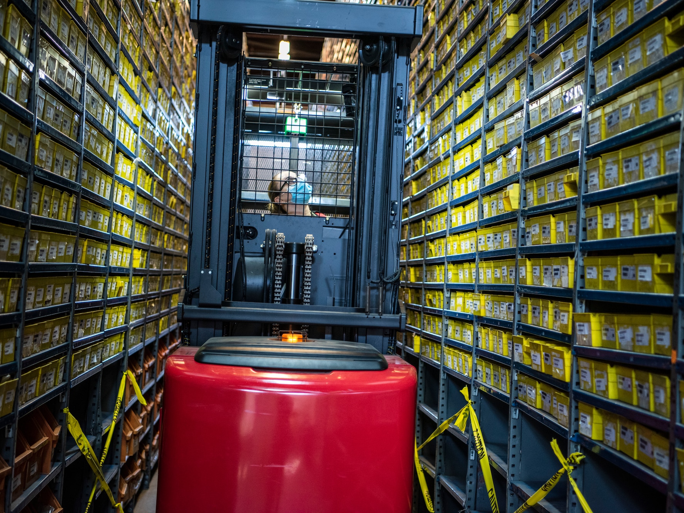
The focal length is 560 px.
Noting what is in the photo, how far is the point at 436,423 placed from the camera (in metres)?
5.76

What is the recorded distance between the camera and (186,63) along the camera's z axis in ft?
26.3

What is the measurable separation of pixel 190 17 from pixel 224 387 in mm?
2128

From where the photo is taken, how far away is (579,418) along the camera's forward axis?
3019 millimetres

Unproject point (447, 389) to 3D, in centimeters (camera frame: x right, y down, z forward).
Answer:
(104, 131, 554)

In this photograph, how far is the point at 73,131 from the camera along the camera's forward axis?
3.70 metres

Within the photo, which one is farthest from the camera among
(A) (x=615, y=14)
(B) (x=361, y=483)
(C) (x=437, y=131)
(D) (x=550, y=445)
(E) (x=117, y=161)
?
(C) (x=437, y=131)

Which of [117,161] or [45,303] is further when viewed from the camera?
[117,161]

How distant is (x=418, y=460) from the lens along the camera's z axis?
5878mm

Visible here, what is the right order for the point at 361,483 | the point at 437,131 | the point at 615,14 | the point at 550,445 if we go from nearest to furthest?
the point at 361,483 < the point at 615,14 < the point at 550,445 < the point at 437,131

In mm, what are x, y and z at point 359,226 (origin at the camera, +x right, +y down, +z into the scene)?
(109, -182, 3399)

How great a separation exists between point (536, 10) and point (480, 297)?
2173mm

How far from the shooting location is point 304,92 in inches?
146

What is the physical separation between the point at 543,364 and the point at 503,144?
172 cm

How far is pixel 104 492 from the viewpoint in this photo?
5.05 meters

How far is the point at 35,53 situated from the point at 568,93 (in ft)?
9.76

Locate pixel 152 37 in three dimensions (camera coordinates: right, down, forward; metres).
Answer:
(-1.92, -2.21, 5.69)

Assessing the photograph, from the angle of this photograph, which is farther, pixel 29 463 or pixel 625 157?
pixel 29 463

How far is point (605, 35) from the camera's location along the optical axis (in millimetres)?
2981

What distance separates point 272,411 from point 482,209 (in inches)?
117

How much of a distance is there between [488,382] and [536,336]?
0.82 metres

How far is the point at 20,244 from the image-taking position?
2.94m

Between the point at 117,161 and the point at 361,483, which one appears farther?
the point at 117,161
